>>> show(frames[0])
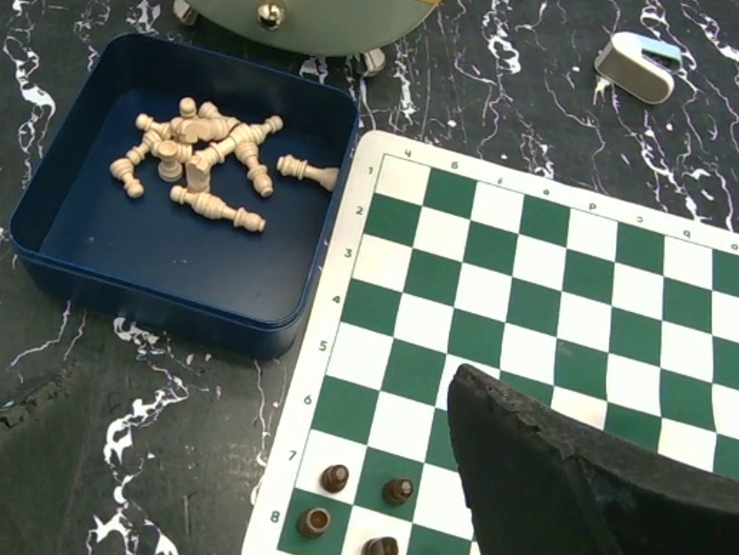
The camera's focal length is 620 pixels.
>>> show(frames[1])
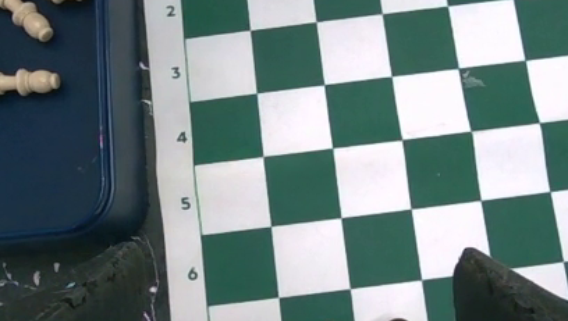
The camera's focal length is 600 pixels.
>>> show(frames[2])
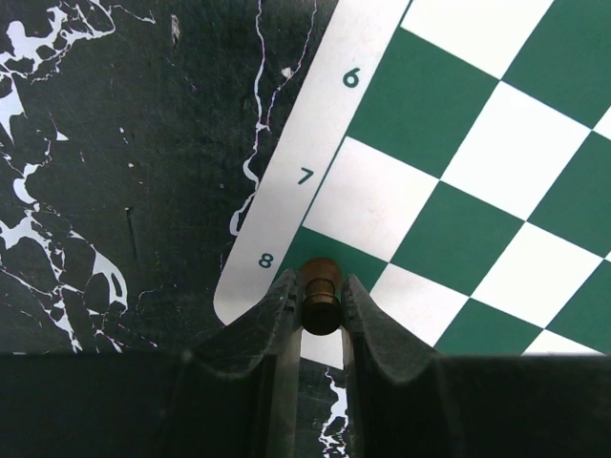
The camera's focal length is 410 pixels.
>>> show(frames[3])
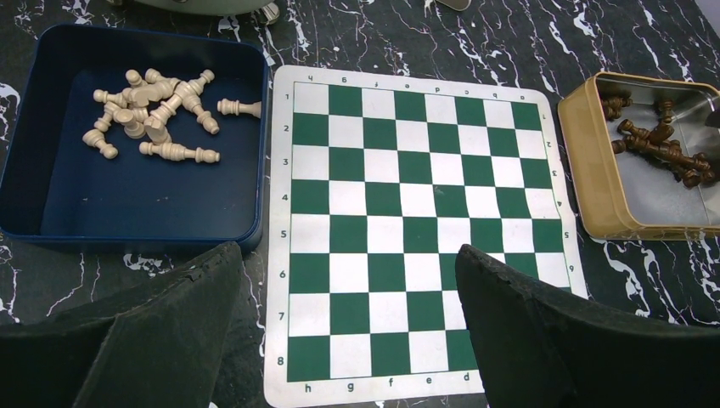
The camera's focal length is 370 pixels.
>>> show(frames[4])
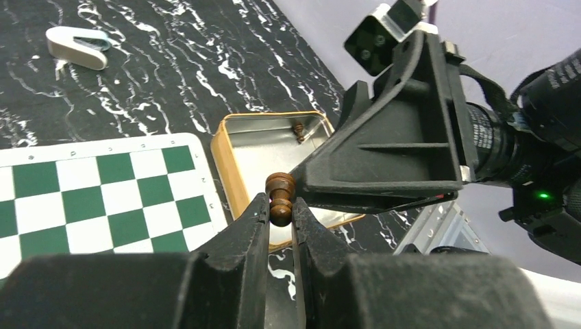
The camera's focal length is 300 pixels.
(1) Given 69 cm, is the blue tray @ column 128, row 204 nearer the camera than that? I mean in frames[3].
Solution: Yes
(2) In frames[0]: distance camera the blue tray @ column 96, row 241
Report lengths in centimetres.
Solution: 40.1 cm, roughly.
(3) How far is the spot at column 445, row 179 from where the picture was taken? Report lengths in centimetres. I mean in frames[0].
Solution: That's 48.6 cm.
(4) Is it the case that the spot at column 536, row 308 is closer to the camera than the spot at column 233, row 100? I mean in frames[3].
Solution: Yes
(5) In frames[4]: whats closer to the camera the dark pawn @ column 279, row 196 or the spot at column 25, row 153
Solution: The dark pawn @ column 279, row 196 is the nearer one.
